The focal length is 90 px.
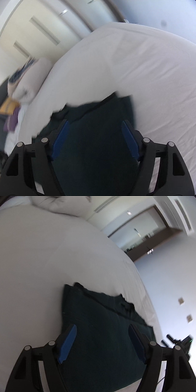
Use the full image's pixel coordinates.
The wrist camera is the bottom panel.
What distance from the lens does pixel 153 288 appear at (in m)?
1.354

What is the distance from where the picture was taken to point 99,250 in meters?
0.470

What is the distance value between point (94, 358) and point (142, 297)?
0.534 m

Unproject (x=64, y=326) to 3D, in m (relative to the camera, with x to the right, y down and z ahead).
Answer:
(-0.058, 0.054, 0.143)

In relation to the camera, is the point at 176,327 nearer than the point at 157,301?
Yes

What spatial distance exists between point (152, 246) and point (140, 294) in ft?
5.151

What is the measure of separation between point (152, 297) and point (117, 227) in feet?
5.628

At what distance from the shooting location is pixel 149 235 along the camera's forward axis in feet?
7.983

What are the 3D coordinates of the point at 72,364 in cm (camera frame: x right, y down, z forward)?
(-4.3, 11.1, 11.0)

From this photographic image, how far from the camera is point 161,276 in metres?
1.300

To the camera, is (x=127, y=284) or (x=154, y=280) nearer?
(x=127, y=284)

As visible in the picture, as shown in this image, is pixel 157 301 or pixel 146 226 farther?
pixel 146 226

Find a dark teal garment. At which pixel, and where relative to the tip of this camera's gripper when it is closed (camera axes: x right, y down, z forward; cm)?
(102, 332), offset (0.5, 4.2, 6.1)

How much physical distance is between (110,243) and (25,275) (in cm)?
84.9

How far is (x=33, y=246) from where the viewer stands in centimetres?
18.6

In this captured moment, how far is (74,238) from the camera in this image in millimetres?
362

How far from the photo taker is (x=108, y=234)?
1845mm

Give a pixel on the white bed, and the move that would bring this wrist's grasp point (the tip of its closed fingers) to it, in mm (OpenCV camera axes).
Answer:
(34,264), offset (-153, -113, 40)

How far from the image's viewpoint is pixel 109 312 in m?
0.234
